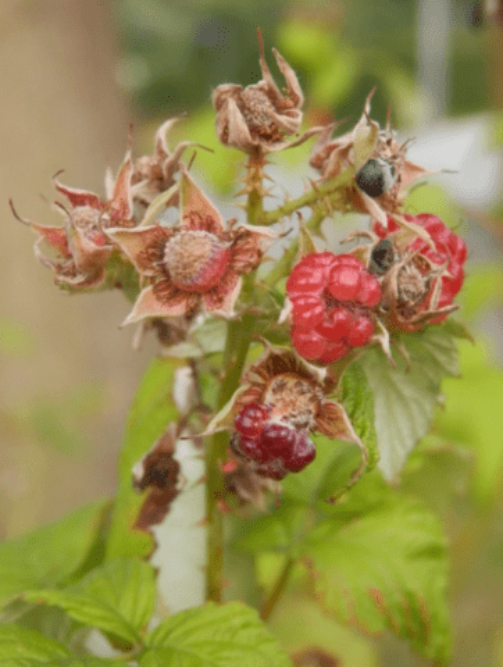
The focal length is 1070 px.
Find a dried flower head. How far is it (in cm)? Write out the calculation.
Position in the image: (191, 259)
Edge pixels: (125, 321), (268, 229)
Size in pixels = √((268 - 125)² + (321 - 229)²) = 170 px
Physical size ≈ 2.6 cm
Depth = focal length × physical size / size in pixels = 1070 × 2.6 / 170 = 16.4 cm
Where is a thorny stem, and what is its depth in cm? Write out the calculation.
Position in the image: (227, 391)
Edge pixels: (210, 599), (256, 153)
Size in pixels = √((256 - 210)² + (599 - 153)²) = 448 px
Physical size ≈ 7.1 cm
Depth = focal length × physical size / size in pixels = 1070 × 7.1 / 448 = 17.0 cm
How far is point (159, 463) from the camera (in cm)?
18.5
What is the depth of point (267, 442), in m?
0.153
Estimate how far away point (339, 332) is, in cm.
15.4
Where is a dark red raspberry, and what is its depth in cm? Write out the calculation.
Position in the image: (331, 305)
Edge pixels: (324, 363), (336, 254)
Size in pixels = √((336 - 324)² + (363 - 254)²) = 110 px
Physical size ≈ 1.6 cm
Depth = focal length × physical size / size in pixels = 1070 × 1.6 / 110 = 15.6 cm
